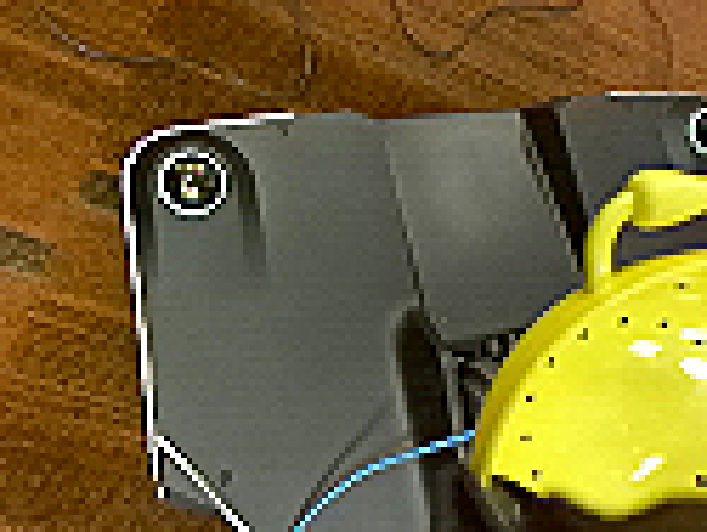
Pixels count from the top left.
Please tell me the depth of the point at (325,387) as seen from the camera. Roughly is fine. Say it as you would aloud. Four hundred nine millimetres
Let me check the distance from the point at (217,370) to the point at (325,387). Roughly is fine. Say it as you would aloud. Eighty-four millimetres
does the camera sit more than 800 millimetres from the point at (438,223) No
